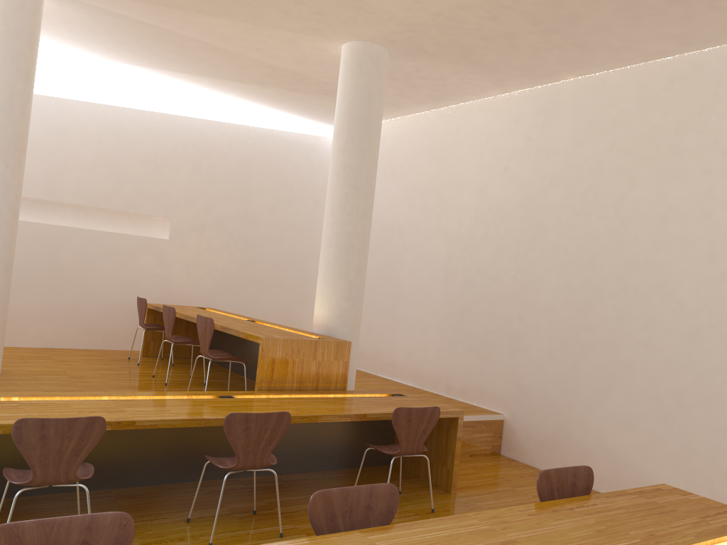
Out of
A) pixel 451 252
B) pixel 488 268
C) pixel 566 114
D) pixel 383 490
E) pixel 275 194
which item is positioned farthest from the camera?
pixel 275 194

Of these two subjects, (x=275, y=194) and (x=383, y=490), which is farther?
(x=275, y=194)

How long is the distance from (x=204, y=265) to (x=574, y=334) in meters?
4.70

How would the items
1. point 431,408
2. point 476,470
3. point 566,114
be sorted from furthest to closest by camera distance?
point 566,114 > point 476,470 > point 431,408

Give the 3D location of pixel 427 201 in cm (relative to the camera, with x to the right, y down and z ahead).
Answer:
(72, -81, 718)

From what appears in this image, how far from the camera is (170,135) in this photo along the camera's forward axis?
772cm

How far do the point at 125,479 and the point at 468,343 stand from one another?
3.57 metres

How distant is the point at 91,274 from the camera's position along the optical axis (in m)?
7.29

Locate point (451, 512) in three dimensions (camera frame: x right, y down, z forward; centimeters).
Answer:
(58, 159, 417)

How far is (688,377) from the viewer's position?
4.49 meters

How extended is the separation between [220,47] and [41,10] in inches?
61.1

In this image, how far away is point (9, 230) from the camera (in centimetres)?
520

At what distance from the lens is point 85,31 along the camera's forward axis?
6125 mm

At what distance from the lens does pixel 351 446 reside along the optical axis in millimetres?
4914

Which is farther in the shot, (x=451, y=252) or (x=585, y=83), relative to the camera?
(x=451, y=252)

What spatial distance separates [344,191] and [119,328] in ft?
12.1

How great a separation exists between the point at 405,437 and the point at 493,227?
2.90 m

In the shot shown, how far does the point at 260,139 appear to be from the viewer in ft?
27.5

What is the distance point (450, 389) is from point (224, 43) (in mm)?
4098

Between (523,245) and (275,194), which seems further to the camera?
(275,194)

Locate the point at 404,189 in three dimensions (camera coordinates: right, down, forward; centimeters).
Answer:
(49, -99, 756)

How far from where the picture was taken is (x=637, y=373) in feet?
15.8

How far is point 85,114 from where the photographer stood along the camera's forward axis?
7.19m
